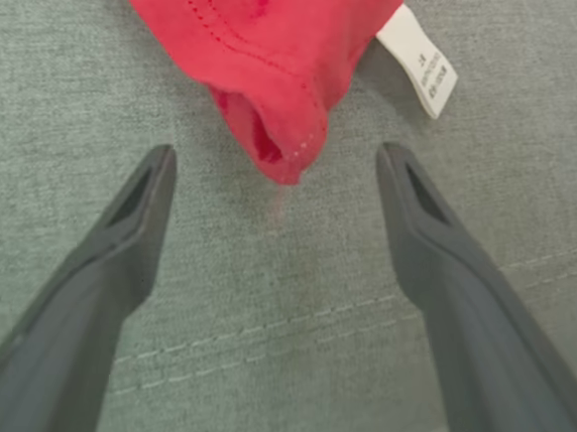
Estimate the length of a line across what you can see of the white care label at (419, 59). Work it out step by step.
Physical size ≈ 3.4 cm
Edge pixels: (390, 17), (447, 101)
Size in the image = √((447 - 390)² + (101 - 17)²) = 102 px
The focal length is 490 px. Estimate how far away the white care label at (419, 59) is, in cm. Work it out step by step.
Depth = focal length · physical size / size in the image = 490 · 3.4 / 102 = 16.3 cm
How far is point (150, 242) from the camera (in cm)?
8.8
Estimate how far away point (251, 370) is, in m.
0.128
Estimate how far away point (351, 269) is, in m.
0.139
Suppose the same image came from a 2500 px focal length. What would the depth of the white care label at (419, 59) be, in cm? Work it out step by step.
Depth = focal length · physical size / size in the image = 2500 · 3.4 / 102 = 83.3 cm
